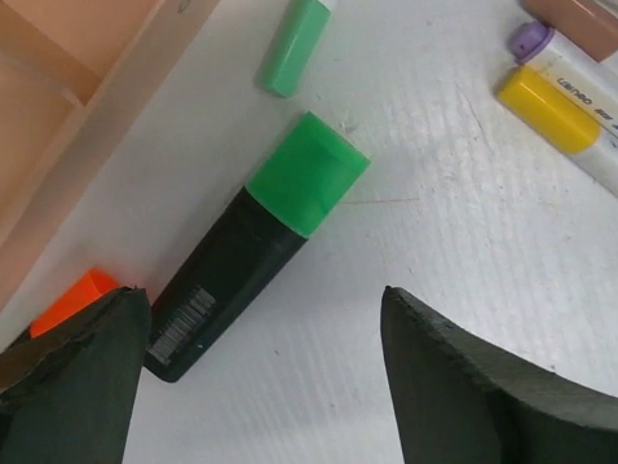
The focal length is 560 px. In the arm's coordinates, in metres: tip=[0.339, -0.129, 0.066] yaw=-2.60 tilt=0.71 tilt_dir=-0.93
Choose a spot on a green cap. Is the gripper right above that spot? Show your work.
Green cap: pixel (307, 175)
Spot straight below the gripper: (273, 269)
Error right in the picture ≈ 0.010 m
Error up in the picture ≈ 0.031 m
Picture right, in the arm's axes = (cos(yaw), sin(yaw)) = (cos(-2.60), sin(-2.60)) = (-0.857, -0.516)
Picture up, in the arm's axes = (-sin(yaw), cos(yaw)) = (0.516, -0.857)
Move = error right × picture right + error up × picture up = 0.010 × (-0.857, -0.516) + 0.031 × (0.516, -0.857) = (0.007, -0.032) m
Target = tip + move = (0.339, -0.129) + (0.007, -0.032) = (0.346, -0.161) m
Distance to move = √(0.007² + (-0.032)²) = 0.033 m
Lined up (within 0.02 m)? 0.033 ≥ 0.02, so no
